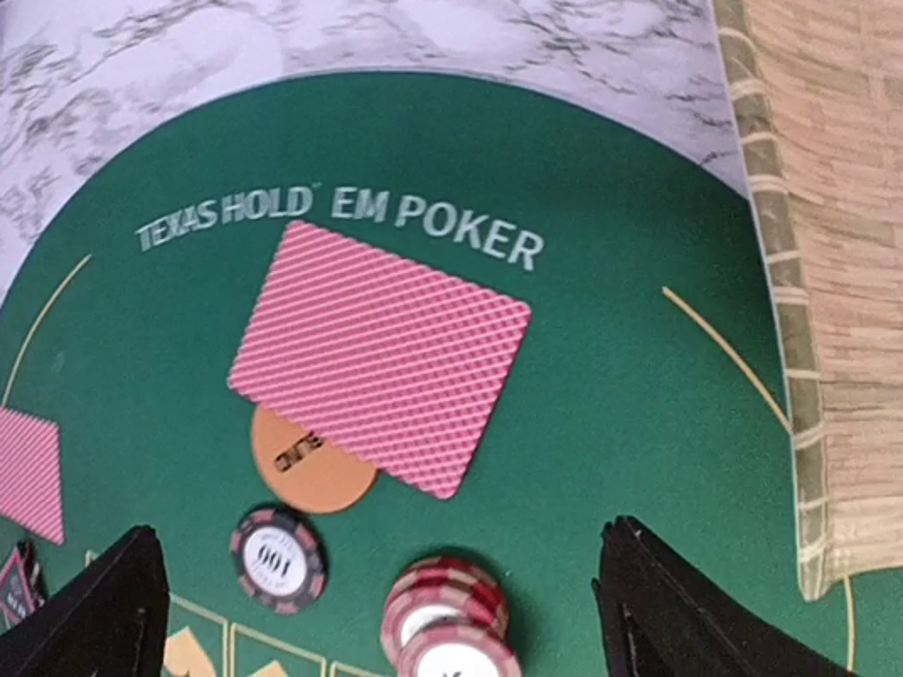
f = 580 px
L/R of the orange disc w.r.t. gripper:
Left.
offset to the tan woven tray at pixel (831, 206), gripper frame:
11.3 centimeters to the right, then 5.1 centimeters up, then 4.8 centimeters forward.
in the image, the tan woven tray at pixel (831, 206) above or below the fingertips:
Above.
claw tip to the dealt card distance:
9.1 centimeters.
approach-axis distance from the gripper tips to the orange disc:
7.6 centimeters.
